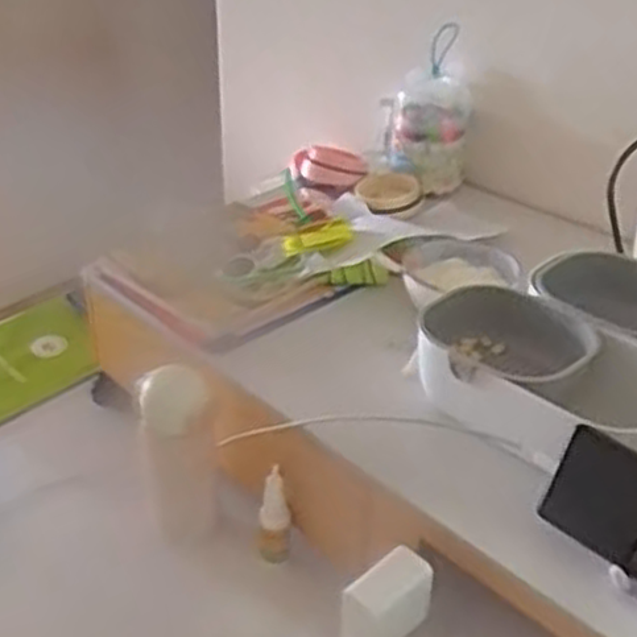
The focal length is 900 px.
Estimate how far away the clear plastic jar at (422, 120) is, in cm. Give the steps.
Opposite edges: (446, 22), (427, 196)
Real span ≈ 22.1 cm
Apparent span = √((446 − 427)² + (196 − 22)²) = 175 px
Distance from the camera = focal length × real span / apparent span = 900 × 22.1 / 175 = 113.7 cm
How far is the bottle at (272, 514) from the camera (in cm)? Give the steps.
Opposite edges: (274, 465), (275, 563)
Real span ≈ 9.1 cm
Apparent span = √((275 − 274)² + (563 − 465)²) = 98 px
Distance from the camera = focal length × real span / apparent span = 900 × 9.1 / 98 = 83.6 cm
